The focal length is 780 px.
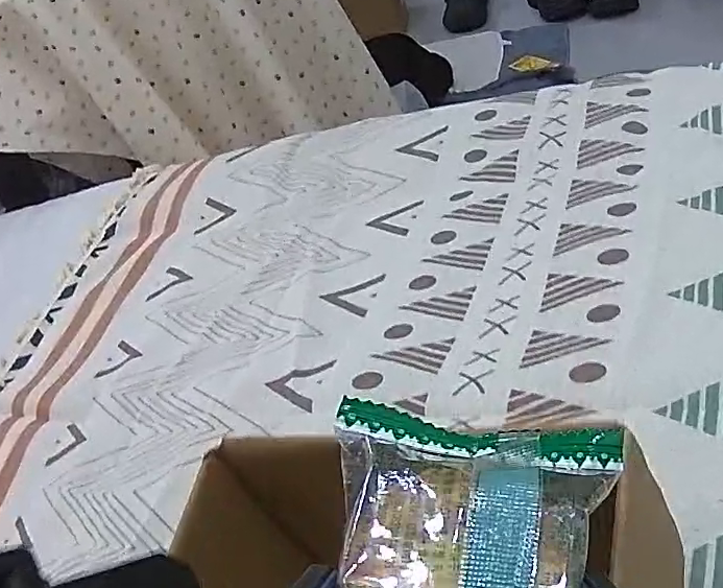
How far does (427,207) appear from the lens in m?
0.533

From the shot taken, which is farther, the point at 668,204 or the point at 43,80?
the point at 43,80

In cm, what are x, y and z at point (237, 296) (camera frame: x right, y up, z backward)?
(-8.7, 0.0, -54.1)

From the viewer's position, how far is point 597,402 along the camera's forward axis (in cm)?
33.5

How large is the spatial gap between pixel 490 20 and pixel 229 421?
1.657 m

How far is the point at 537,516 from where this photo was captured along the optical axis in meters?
0.124

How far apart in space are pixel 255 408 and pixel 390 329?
0.089m

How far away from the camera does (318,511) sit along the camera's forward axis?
0.277 m

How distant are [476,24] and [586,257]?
1.575 meters

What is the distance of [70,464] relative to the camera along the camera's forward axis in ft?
1.585

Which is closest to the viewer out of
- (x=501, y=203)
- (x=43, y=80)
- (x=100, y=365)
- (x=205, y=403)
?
(x=205, y=403)

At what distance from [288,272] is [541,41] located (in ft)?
4.298

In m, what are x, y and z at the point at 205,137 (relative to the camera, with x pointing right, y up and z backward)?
(-0.180, 0.180, -0.869)

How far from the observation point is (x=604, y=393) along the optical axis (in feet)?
1.109

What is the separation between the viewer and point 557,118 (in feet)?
1.768

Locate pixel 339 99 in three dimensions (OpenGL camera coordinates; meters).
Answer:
(-0.029, 0.231, -0.909)

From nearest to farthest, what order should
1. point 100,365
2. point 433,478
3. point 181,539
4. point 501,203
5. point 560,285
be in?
point 433,478
point 181,539
point 560,285
point 501,203
point 100,365

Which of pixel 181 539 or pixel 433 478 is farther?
pixel 181 539

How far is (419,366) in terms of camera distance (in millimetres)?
406

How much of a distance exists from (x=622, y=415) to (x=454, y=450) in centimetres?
21.5

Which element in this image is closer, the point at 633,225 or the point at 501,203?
the point at 633,225

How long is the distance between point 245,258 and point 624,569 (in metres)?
0.453

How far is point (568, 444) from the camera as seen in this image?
132 millimetres
